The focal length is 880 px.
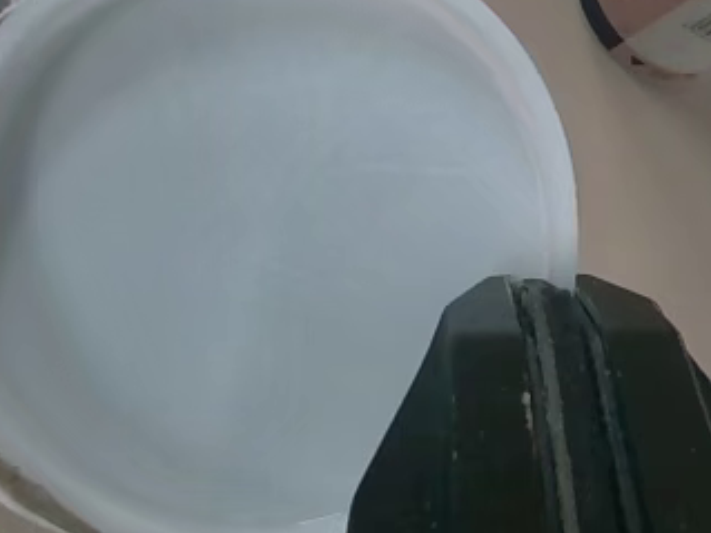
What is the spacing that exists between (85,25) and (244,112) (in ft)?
0.063

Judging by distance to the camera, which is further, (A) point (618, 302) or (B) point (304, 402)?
(B) point (304, 402)

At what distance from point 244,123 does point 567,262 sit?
0.135 feet

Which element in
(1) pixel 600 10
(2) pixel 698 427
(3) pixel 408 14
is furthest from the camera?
(1) pixel 600 10

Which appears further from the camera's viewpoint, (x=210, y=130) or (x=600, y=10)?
(x=600, y=10)

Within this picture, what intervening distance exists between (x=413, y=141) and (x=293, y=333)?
0.027 m

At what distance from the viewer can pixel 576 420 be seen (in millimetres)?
65

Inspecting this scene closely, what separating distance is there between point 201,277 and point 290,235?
0.038 feet

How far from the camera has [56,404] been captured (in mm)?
104

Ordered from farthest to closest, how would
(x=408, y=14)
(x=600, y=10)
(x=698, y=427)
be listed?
(x=600, y=10) > (x=408, y=14) > (x=698, y=427)

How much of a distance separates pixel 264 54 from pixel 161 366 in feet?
0.126

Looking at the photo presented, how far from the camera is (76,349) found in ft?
0.347

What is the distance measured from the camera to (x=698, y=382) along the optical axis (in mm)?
70

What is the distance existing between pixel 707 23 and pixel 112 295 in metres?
0.215

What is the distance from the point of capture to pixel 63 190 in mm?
105

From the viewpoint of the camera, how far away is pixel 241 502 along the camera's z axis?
10.7 centimetres

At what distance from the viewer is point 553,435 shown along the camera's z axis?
2.51 inches

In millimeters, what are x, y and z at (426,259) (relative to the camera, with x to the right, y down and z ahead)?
(9, -1, 106)

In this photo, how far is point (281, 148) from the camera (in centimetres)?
10.6

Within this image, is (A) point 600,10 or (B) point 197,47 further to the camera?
(A) point 600,10

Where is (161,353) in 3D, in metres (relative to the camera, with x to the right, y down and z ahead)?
(-0.022, 0.010, 0.107)

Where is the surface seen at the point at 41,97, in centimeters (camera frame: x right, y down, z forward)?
(-3.4, -1.9, 10.1)

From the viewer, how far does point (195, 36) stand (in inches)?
4.01
